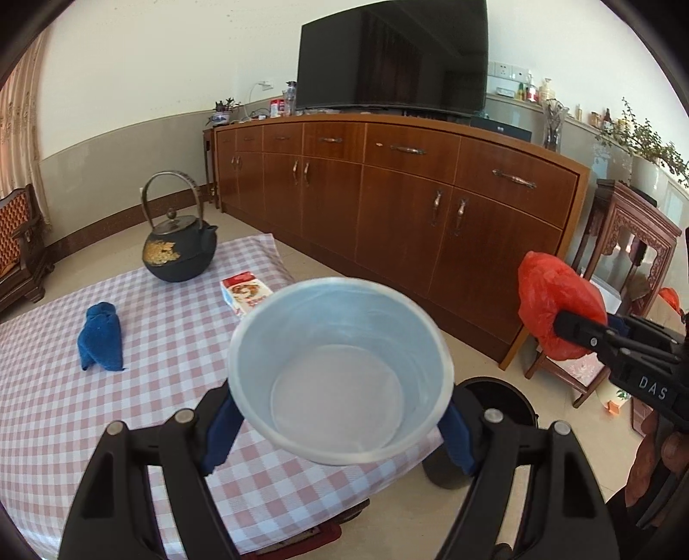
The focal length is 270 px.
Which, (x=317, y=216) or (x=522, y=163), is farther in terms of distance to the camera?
(x=317, y=216)

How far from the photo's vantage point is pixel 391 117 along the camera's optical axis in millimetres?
769

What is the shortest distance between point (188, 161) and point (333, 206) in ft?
6.258

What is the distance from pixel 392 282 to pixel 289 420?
3.355ft

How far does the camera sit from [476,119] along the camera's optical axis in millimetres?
635

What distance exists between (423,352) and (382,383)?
1.09 inches

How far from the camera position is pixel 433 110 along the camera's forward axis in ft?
2.850

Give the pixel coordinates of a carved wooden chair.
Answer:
[600,233]

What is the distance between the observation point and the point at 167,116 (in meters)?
1.643

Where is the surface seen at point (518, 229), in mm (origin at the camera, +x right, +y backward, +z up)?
(544, -638, 192)

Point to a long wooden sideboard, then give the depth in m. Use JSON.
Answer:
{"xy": [430, 194], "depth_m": 0.806}

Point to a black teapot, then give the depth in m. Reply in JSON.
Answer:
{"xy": [179, 249], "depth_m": 0.363}

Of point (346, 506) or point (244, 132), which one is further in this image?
point (244, 132)

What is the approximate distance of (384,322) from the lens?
11.9 centimetres

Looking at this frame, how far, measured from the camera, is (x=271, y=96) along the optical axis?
5.468ft

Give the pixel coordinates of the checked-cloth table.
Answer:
(51, 405)

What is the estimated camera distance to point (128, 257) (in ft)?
4.773

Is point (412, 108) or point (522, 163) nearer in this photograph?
point (522, 163)

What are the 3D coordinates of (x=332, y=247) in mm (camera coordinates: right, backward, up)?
(-20, -1269, 225)

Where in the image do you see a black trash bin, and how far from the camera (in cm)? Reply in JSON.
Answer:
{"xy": [515, 394], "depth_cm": 48.1}

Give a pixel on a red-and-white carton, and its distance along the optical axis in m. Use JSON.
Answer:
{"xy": [246, 293], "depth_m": 0.335}

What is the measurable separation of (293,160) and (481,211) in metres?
0.939

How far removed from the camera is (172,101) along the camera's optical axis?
1586mm
